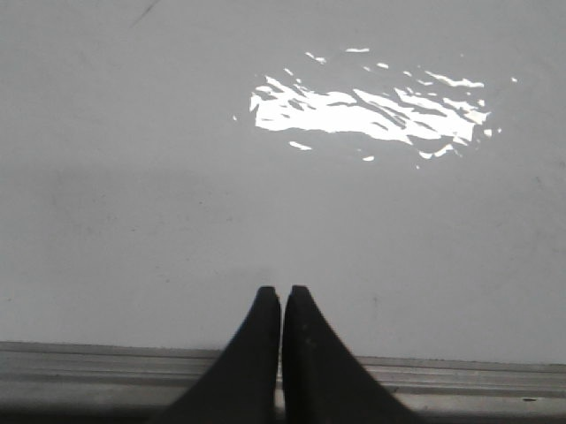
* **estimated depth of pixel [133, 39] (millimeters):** 172
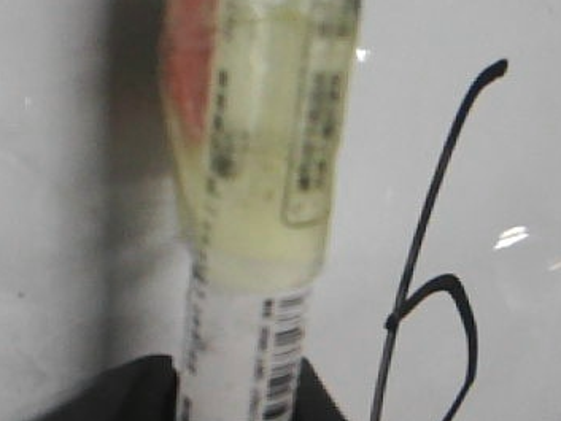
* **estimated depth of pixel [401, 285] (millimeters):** 185
